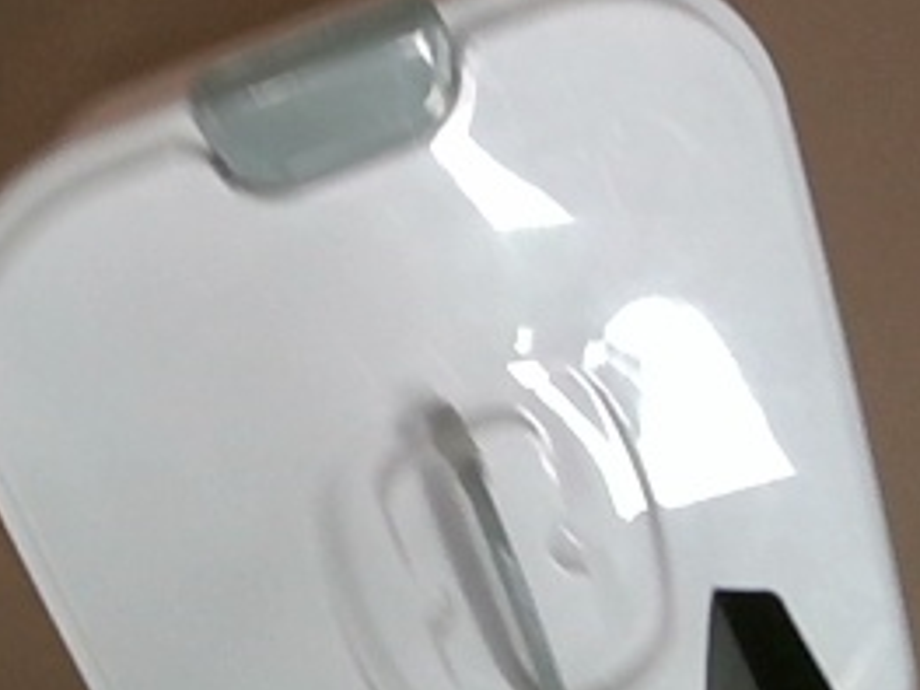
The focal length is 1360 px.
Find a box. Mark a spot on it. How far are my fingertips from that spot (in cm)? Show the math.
Where the fingertips would meet: pixel (307, 664), depth ≈ 16.4 cm
Box: pixel (176, 352), depth ≈ 34.8 cm
Forward = object depth - fingertip depth = 34.8 - 16.4 = 18.4 cm
Right of the fingertips ≈ -4.5 cm
Down from the fingertips ≈ -1.1 cm
Straight-line distance = sqrt(forward^2 + right^2 + down^2) = sqrt(18.4^2 + (-4.5)^2 + (-1.1)^2) = 19.0 cm
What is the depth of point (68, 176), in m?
0.33
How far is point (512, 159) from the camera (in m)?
0.35
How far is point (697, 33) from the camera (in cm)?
35.3
